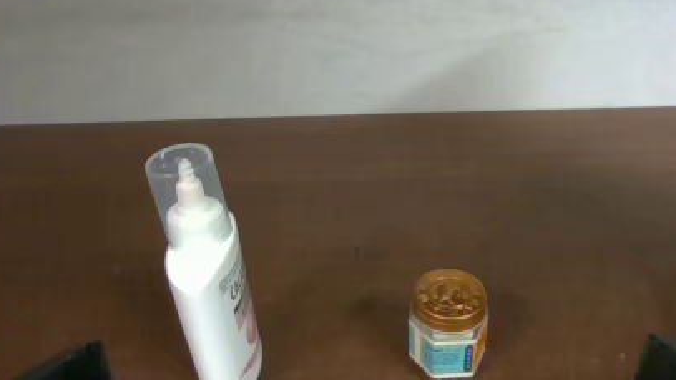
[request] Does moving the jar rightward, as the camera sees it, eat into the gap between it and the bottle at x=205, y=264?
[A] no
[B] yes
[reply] [A]
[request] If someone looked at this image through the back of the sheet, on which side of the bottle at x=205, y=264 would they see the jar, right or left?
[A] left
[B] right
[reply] [A]
